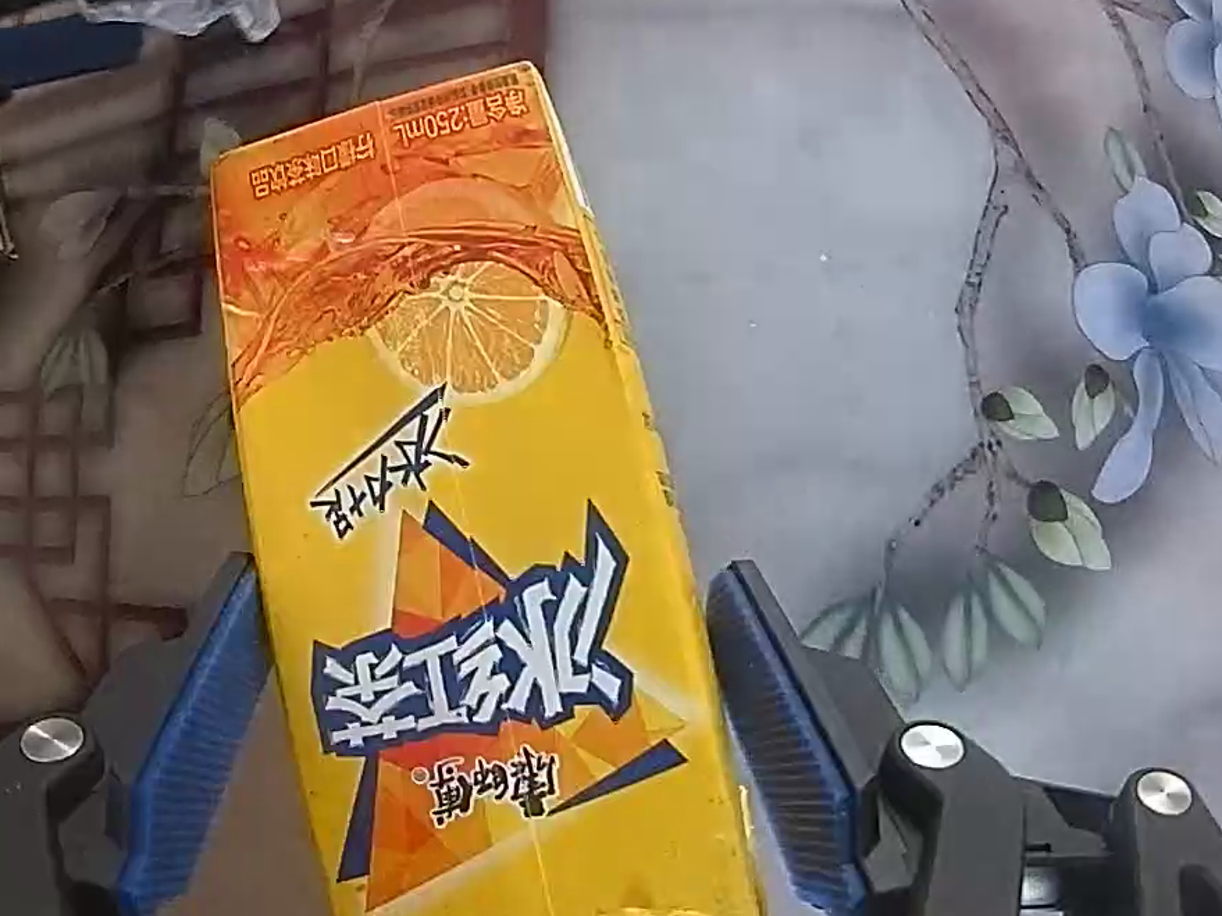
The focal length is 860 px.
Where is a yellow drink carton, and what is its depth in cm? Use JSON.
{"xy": [471, 524], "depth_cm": 10.9}
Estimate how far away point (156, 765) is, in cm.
7.6
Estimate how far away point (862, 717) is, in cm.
8.1
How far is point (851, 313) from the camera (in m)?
0.170
